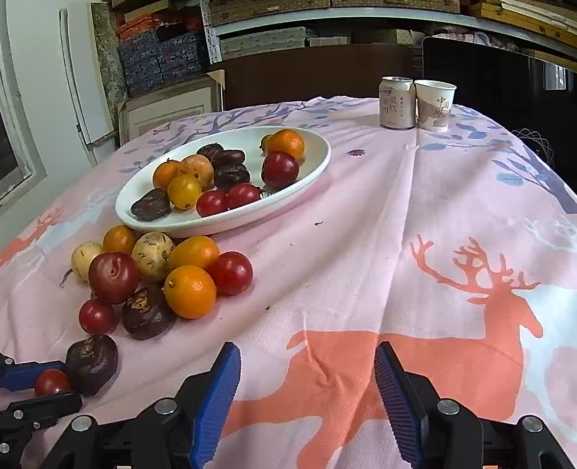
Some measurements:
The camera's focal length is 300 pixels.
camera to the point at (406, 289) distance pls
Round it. 19 centimeters.
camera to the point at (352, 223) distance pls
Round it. 26 centimeters.
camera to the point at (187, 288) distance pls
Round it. 18 centimeters.
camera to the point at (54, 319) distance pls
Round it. 22 centimeters.
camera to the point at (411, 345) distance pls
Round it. 15 centimeters.
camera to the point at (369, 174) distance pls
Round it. 34 centimeters.
